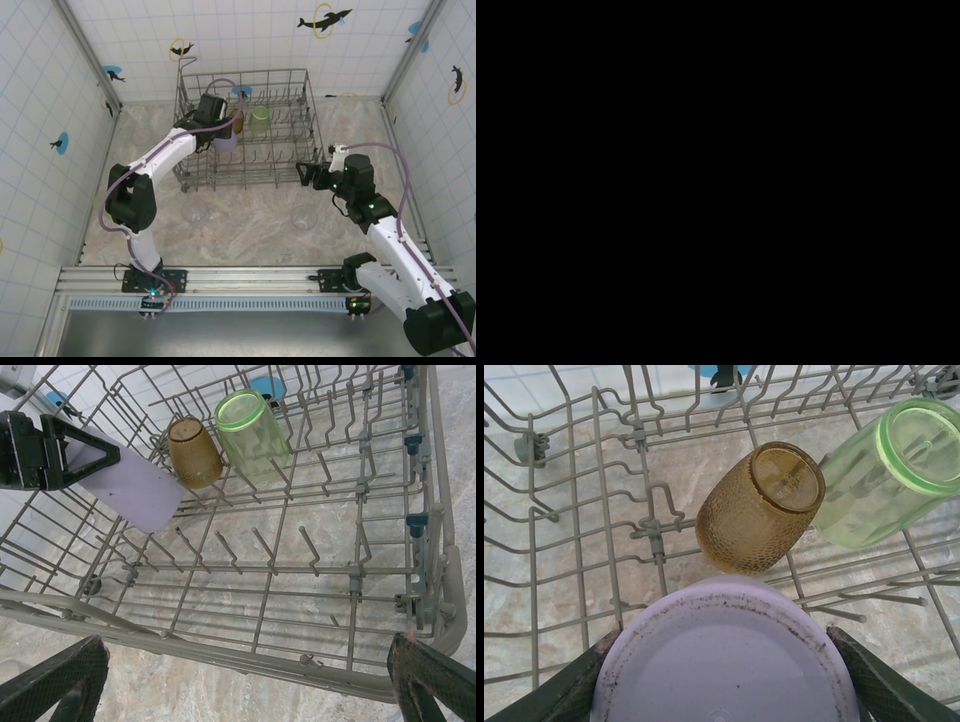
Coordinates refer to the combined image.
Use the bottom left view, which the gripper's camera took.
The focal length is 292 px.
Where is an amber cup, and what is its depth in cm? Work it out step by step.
Location: (193, 450)
Edge pixels: (176, 421), (208, 485)
Size in the image = √((208 − 176)² + (485 − 421)²) = 72 px
Real size ≈ 9.8 cm
Depth = focal length × real size ÷ size in the image = 292 × 9.8 ÷ 72 = 39.7 cm
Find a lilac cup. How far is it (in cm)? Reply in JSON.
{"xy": [134, 487], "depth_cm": 33.9}
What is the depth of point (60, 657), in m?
0.076
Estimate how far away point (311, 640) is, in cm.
29.3
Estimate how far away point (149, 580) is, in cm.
44.4
